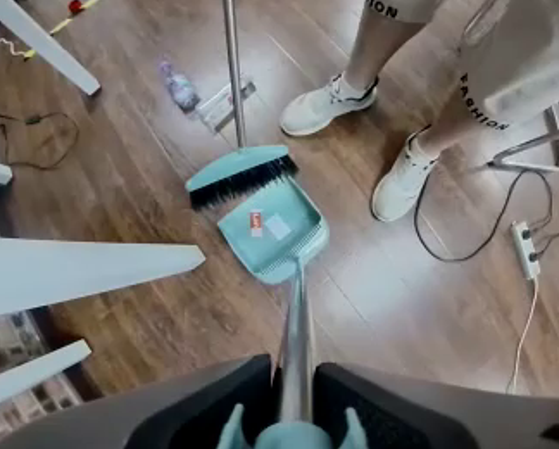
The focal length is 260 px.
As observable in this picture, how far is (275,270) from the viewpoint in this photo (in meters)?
0.675

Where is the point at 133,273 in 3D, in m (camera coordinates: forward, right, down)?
(0.359, -0.217, 0.073)

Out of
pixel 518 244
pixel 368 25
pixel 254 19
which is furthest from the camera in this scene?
pixel 254 19

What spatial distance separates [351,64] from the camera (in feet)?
1.892

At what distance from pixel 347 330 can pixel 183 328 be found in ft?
1.511

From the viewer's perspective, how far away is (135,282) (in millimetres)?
393

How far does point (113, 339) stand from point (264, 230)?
577 mm

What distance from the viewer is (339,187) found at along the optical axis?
2.339 ft

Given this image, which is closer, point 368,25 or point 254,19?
point 368,25

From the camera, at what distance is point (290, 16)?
2.524 feet

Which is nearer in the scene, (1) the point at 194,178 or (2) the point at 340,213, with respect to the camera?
(1) the point at 194,178

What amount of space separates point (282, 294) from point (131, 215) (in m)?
0.496

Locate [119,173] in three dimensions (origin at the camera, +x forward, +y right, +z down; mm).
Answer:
(736, -494, -156)

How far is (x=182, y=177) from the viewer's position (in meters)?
0.729

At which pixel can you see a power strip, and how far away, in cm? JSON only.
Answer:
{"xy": [521, 251], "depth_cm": 65.5}

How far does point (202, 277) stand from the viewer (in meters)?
0.702

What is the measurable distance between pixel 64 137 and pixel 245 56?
2.258ft

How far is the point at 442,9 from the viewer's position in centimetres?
76.7
